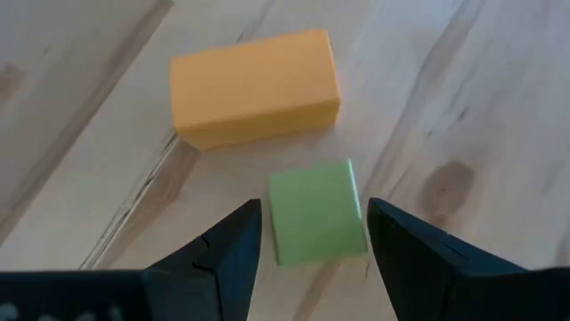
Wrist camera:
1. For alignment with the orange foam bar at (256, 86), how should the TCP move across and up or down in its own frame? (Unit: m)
left: 0.023m / up: 0.044m
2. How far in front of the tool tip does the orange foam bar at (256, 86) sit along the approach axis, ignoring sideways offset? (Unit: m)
around 0.011m
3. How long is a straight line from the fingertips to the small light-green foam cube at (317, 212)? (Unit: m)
around 0.014m
